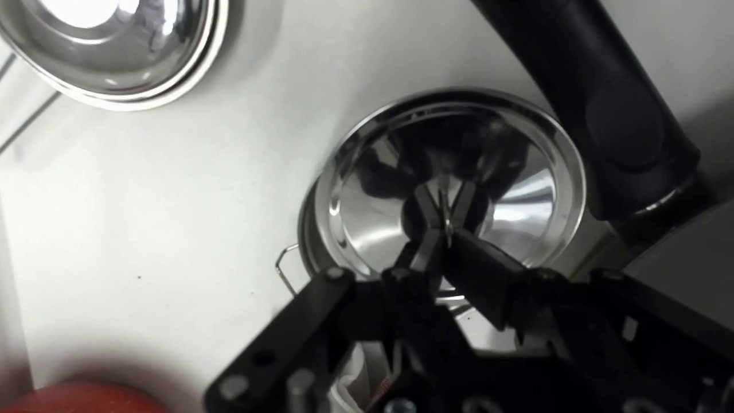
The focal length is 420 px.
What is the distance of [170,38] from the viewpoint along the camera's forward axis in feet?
0.582

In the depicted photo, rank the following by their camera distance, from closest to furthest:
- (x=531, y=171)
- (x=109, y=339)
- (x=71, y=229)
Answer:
1. (x=531, y=171)
2. (x=71, y=229)
3. (x=109, y=339)

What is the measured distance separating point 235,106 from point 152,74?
0.125 feet

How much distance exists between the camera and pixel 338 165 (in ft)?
0.604

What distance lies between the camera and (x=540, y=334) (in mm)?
98

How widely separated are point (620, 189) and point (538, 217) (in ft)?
0.129

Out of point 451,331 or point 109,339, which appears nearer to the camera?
point 451,331

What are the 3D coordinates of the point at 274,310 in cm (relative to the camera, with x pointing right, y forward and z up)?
(-5.6, 25.2, -6.2)

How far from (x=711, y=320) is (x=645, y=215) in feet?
0.180

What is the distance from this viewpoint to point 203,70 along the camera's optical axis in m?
0.188

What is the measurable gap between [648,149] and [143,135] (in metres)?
0.221

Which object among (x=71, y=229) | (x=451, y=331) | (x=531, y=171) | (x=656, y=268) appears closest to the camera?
(x=451, y=331)

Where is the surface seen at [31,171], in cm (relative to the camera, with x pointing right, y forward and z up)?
(-18.1, 22.7, 2.0)

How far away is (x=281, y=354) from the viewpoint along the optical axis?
9.3 centimetres

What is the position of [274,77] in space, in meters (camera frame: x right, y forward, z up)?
(-0.044, 0.200, 0.062)

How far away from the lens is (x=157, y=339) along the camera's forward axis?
26.7 cm

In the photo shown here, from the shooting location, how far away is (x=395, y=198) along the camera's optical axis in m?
0.188

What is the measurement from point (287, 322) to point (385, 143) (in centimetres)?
10.0

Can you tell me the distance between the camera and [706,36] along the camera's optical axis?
179 millimetres

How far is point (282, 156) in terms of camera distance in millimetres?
215

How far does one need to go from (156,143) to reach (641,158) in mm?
214

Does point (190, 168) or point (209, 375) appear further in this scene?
point (209, 375)

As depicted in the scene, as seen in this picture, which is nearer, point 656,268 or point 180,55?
point 656,268
